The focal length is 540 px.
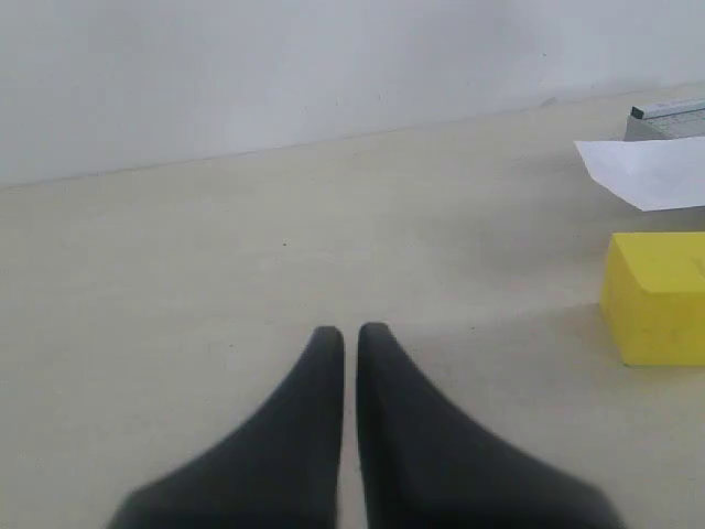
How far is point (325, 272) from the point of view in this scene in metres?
0.454

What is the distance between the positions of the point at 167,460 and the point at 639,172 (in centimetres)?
42.1

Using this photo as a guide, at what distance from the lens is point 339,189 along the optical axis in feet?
1.905

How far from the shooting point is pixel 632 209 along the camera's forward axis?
19.30 inches

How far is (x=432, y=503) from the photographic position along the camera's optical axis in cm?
5.2

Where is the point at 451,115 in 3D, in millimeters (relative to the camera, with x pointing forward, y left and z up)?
(710, -132, 164)

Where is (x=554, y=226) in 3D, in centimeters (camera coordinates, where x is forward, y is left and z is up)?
(47.9, -18.0, 1.2)

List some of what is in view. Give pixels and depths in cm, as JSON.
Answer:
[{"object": "cube", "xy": [657, 295], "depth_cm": 31.2}]

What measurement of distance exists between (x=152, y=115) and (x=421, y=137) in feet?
1.071

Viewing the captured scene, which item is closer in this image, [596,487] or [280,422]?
[280,422]

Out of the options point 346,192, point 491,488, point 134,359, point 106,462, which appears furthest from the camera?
point 346,192

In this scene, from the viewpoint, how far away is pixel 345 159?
2.104ft

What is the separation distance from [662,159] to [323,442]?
1.617ft

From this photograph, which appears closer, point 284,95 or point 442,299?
point 442,299

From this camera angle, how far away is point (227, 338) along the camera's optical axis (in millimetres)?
399

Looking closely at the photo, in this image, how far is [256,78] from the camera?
648 mm

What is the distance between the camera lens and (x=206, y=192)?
604 millimetres

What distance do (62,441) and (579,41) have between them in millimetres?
683
